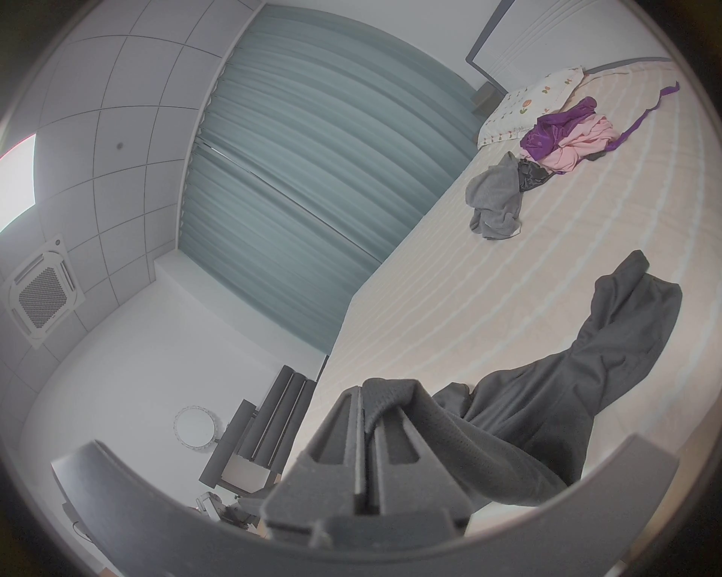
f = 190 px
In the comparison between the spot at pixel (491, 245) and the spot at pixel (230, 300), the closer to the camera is the spot at pixel (491, 245).
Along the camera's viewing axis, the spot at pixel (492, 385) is 0.22 metres out.
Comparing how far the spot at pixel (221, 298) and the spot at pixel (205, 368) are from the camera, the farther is the spot at pixel (221, 298).
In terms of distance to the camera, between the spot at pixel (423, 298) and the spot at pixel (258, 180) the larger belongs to the spot at pixel (258, 180).
